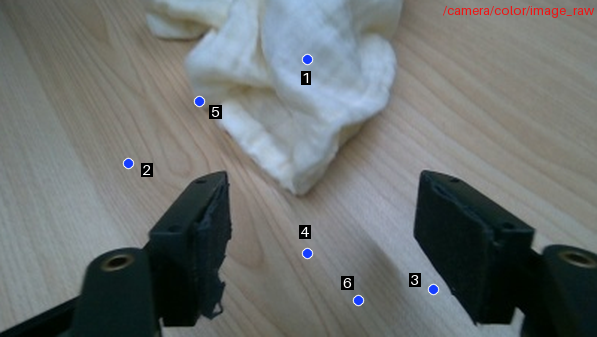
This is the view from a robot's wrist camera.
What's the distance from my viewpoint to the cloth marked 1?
0.124 metres
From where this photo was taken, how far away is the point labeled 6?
0.113 metres
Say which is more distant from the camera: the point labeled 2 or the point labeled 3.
the point labeled 2
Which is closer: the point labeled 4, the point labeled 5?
the point labeled 4
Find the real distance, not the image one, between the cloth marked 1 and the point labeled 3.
0.096 metres
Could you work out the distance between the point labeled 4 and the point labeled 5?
0.088 metres
